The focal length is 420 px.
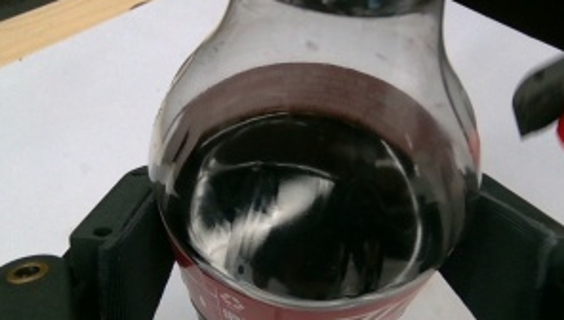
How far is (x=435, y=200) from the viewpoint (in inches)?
2.89

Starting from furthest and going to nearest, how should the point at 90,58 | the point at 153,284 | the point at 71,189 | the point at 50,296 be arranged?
the point at 90,58 → the point at 71,189 → the point at 153,284 → the point at 50,296

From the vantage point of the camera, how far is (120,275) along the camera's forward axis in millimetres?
72

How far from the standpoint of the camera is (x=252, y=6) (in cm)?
6.6

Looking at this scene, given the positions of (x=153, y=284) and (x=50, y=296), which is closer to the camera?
(x=50, y=296)

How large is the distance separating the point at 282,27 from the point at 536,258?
6.1 cm

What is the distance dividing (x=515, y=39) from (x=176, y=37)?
1.137 feet

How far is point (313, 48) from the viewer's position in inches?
2.59

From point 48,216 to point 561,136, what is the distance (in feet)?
0.895

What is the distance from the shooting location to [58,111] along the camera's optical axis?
0.318m

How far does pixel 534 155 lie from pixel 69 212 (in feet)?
1.147

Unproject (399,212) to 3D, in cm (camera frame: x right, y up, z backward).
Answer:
(2.0, -0.9, -7.0)

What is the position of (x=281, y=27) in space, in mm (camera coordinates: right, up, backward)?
(0, 20, -65)

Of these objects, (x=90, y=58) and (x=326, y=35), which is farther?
(x=90, y=58)

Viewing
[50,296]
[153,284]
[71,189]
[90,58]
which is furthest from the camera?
[90,58]

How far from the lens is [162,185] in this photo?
8.0 cm

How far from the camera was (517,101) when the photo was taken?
14.2 cm

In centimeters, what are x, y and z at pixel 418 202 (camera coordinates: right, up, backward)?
(2.3, -0.7, -7.1)

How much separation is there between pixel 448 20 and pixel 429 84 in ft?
1.439

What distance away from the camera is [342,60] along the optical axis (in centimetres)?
6.5

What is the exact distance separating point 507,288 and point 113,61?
355 millimetres

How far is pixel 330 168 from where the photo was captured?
0.068 meters

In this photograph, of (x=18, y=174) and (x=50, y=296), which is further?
(x=18, y=174)
